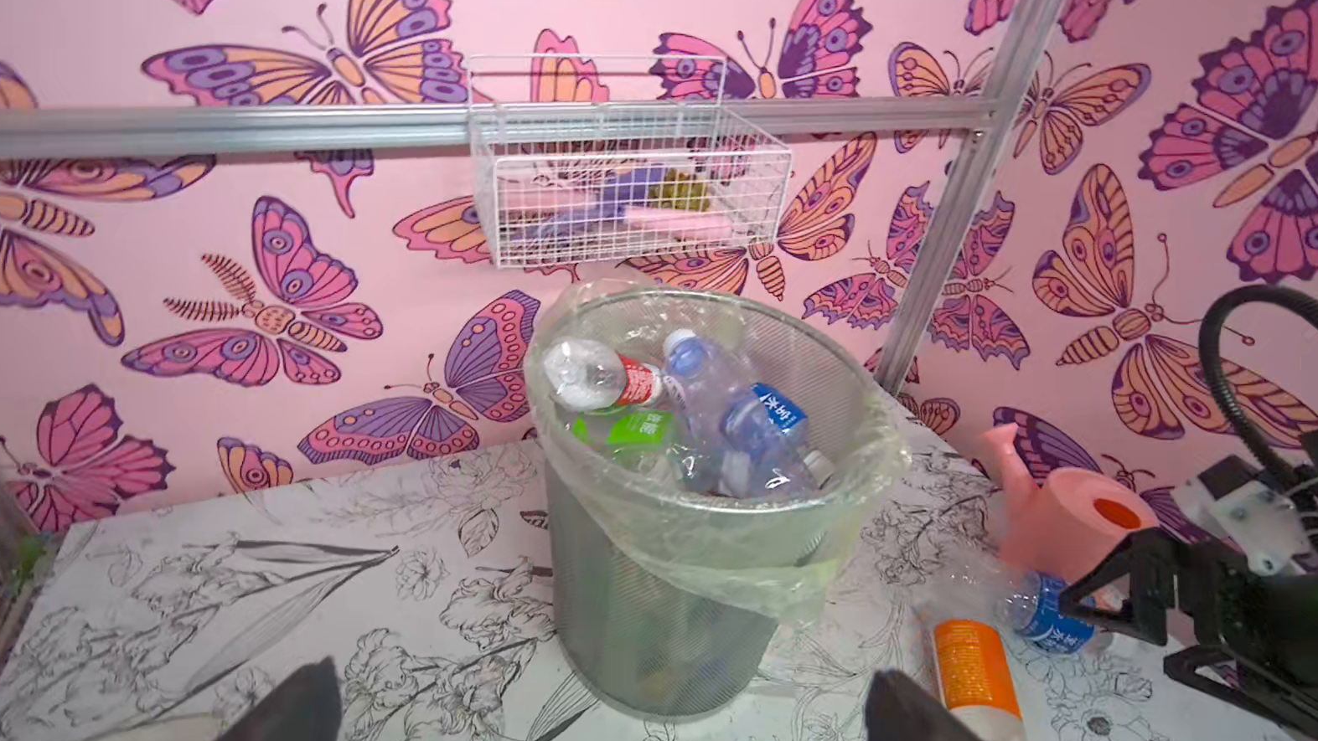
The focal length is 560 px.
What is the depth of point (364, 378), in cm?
67.4
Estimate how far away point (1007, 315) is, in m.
0.777
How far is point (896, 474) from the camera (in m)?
0.350
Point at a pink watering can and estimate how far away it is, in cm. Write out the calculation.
Pixel: (1064, 513)
Opposite edges: (1018, 569), (1075, 468)
Size in the image = sqrt((1075 - 1018)^2 + (569 - 468)^2) = 116 px
Physical size: about 12.0 cm
Distance from the camera = focal length * physical size / size in the image = 560 * 12.0 / 116 = 57.9 cm
